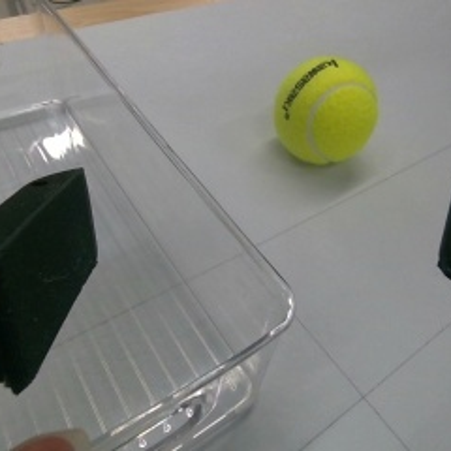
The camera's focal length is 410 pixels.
How far should the jaws open to grab the tennis ball at (326, 98)? In millimeters, please. No need to be exact. Answer in JSON.

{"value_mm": 61}

